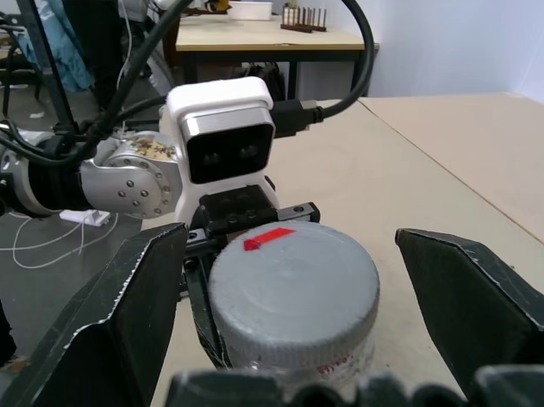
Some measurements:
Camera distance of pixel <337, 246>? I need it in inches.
4.0 in
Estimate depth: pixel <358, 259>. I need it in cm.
9.8 cm
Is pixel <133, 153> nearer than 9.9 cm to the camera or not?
nope
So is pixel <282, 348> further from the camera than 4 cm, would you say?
yep
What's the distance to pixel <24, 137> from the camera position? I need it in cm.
25.1 cm
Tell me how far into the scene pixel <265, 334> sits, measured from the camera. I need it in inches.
3.2 in
